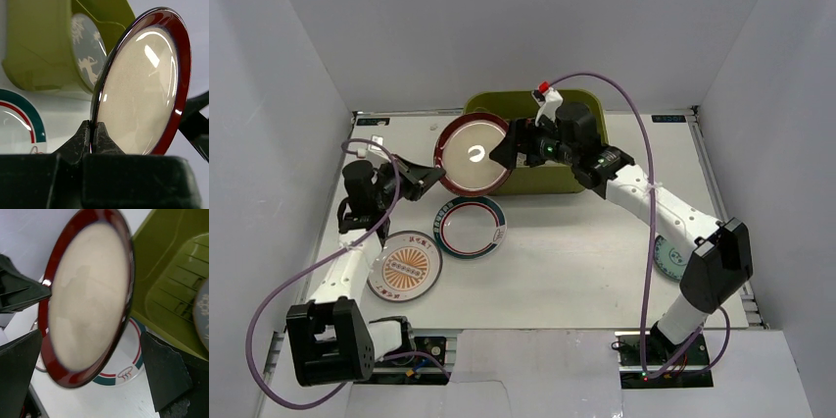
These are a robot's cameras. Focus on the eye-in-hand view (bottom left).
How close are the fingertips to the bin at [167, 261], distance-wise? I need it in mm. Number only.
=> 316
